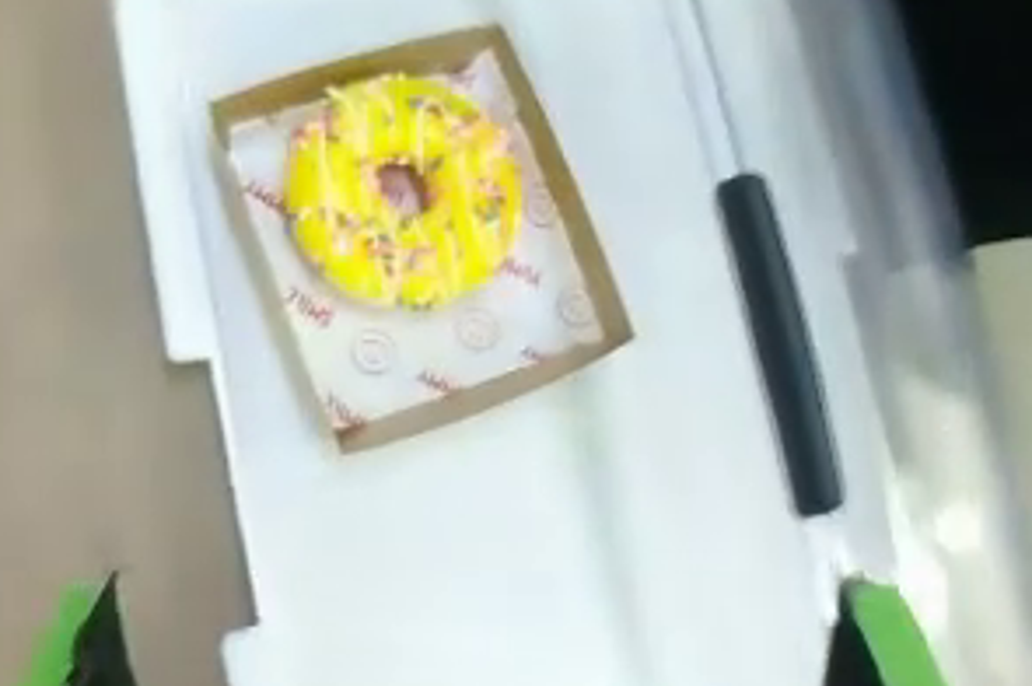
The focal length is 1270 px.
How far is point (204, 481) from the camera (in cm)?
46.5
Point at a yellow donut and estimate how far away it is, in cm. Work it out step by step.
Position in the image: (400, 180)
Endpoints: (288, 190), (519, 190)
Apparent size = 519 - 288 = 231 px
Actual size ≈ 9.0 cm
Distance from the camera = focal length * actual size / apparent size = 1270 * 9.0 / 231 = 49.5 cm
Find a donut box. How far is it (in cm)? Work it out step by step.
Position in the image: (386, 372)
Endpoints: (348, 57), (484, 410)
Apparent size = sqrt((484 - 348)^2 + (410 - 57)^2) = 378 px
Actual size ≈ 14.7 cm
Distance from the camera = focal length * actual size / apparent size = 1270 * 14.7 / 378 = 49.4 cm
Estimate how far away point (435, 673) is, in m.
0.46
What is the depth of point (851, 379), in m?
0.34
